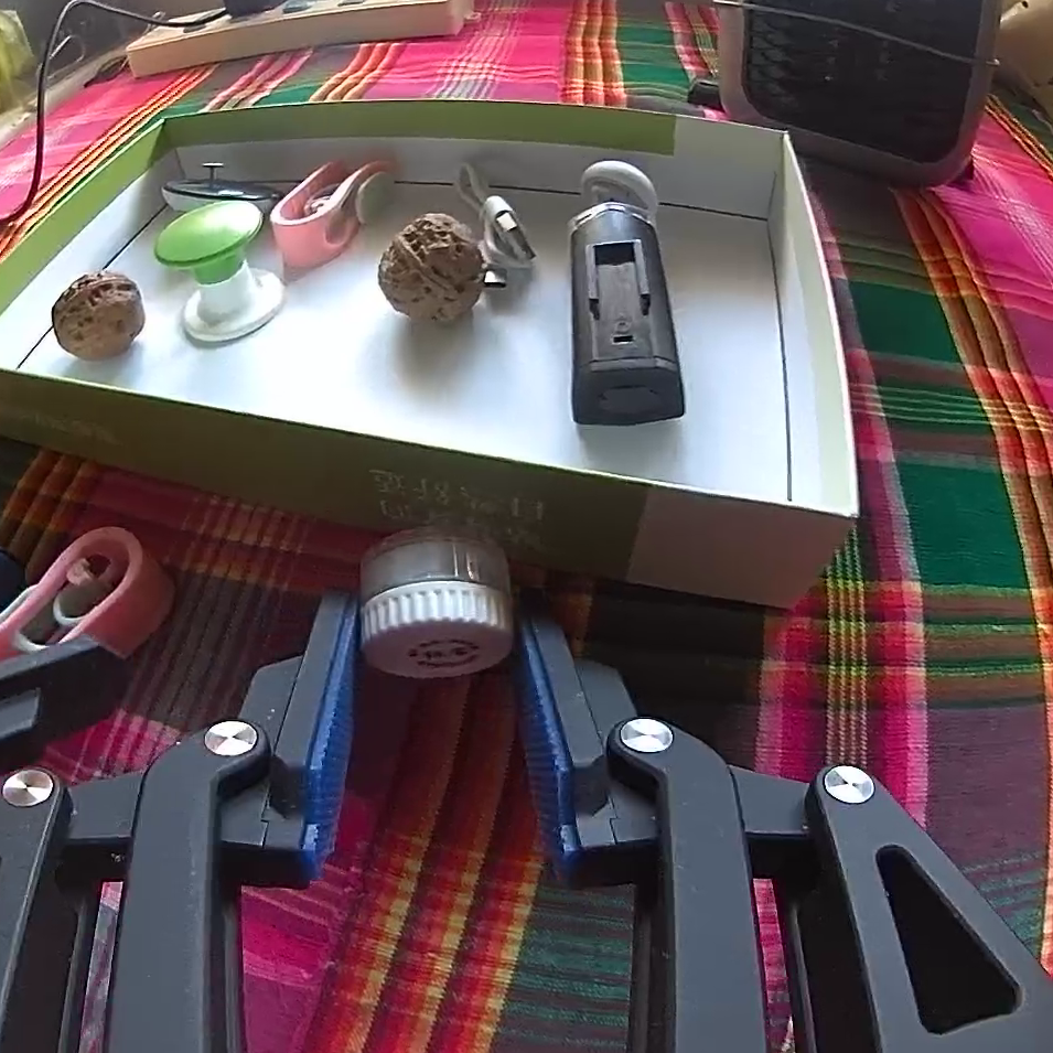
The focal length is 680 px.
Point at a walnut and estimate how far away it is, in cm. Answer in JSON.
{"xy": [430, 272], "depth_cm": 16.9}
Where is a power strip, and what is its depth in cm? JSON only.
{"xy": [436, 3], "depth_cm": 35.7}
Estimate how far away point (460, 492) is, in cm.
12.2
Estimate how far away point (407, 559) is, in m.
0.11
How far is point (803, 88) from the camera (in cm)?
20.9
